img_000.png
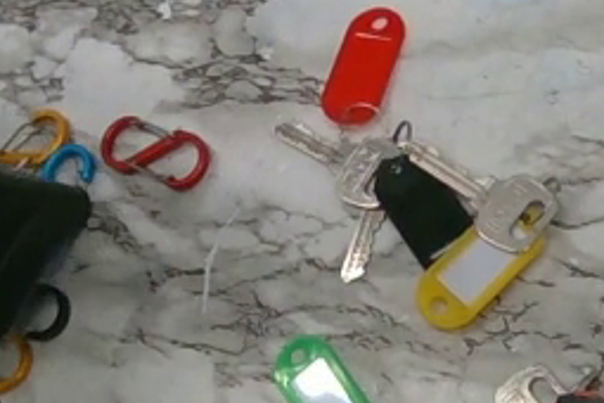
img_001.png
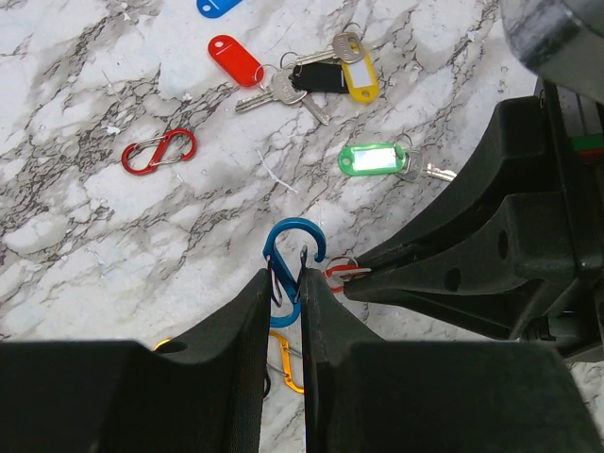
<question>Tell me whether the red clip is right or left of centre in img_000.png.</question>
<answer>left</answer>
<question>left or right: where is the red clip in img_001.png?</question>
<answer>left</answer>
